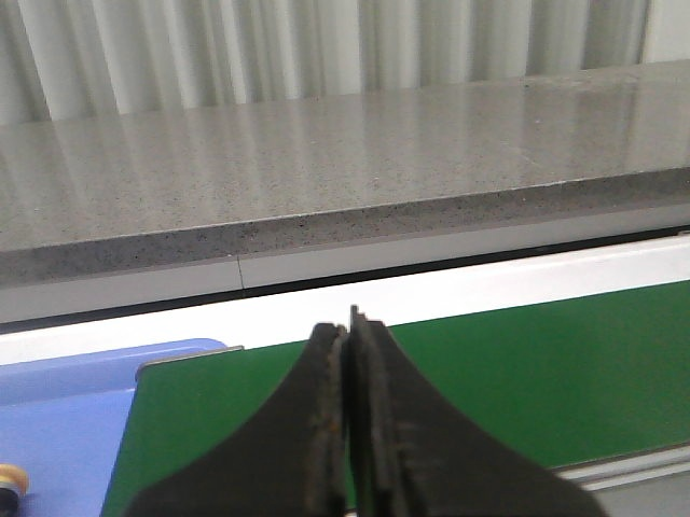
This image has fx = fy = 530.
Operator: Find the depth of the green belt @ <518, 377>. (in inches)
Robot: 14in
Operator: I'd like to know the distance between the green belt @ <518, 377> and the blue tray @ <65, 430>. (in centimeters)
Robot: 36cm
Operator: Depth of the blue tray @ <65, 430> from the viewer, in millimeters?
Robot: 437mm
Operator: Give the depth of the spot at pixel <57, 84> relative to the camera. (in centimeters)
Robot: 101cm
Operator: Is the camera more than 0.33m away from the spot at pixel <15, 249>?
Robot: Yes
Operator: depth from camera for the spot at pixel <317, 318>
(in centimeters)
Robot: 56cm
